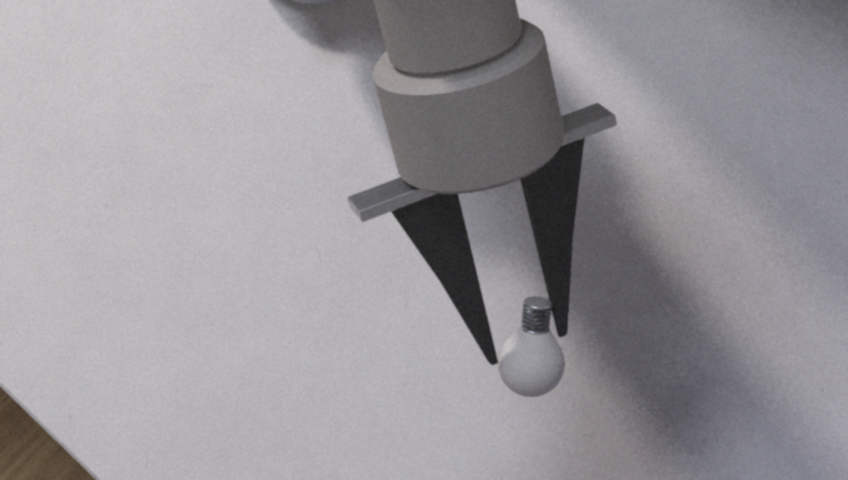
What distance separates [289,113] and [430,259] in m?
0.320

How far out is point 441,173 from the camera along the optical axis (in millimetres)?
703

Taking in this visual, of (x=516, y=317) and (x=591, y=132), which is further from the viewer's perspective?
(x=516, y=317)

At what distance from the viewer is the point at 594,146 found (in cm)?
103.4

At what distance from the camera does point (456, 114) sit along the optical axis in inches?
27.01

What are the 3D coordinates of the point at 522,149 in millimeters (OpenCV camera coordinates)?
(42, -38, 699)

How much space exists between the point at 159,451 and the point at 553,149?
390mm

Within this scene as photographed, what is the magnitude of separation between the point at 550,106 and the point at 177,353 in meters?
0.382

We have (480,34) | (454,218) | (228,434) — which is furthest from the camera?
(228,434)

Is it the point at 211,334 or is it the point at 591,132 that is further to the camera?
the point at 211,334

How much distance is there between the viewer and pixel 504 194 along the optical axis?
1.027 meters

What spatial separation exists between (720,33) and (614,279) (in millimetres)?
174

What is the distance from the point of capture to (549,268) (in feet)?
2.519

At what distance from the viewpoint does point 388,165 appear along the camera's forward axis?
1031mm

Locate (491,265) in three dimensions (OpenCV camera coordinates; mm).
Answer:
(42, 16, 1018)

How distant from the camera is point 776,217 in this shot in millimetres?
1026

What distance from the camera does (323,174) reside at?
3.376 ft
